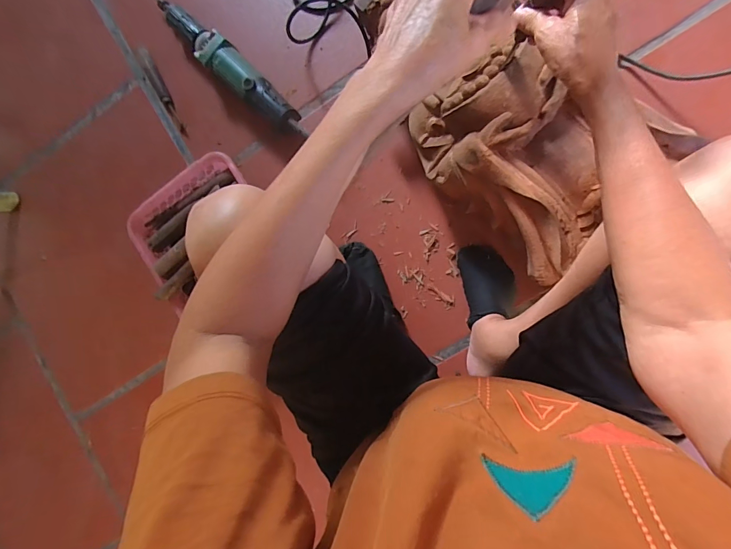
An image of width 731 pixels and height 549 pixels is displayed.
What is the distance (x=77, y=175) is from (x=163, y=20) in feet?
1.19

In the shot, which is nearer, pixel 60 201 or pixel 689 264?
pixel 689 264

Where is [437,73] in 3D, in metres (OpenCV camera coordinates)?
(0.049, -0.137, 0.256)

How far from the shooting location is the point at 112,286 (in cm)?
84.8

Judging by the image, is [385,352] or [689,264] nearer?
[689,264]

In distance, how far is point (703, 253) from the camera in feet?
0.91

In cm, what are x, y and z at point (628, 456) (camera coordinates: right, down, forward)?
(17.7, 12.3, 25.4)

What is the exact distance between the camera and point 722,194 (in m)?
0.29

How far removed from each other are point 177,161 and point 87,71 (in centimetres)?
33.1

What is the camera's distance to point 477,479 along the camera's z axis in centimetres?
27.0

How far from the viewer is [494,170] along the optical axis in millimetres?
507

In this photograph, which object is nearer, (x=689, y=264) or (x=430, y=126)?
(x=689, y=264)

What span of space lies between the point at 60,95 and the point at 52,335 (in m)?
0.56

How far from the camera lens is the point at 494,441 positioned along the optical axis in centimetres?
30.0

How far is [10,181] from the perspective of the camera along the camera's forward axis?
2.672ft

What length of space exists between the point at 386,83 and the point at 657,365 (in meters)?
0.28

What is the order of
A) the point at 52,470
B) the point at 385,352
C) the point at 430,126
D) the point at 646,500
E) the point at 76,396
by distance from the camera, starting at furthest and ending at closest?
the point at 52,470, the point at 76,396, the point at 430,126, the point at 385,352, the point at 646,500

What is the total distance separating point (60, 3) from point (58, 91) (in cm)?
23.2

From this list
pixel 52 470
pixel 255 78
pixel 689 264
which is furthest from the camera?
pixel 52 470

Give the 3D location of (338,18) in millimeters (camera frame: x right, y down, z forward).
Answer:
(-50, -473, 697)

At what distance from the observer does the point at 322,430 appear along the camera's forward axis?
1.426 ft

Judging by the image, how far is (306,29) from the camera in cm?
69.1

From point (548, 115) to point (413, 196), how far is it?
0.25 meters
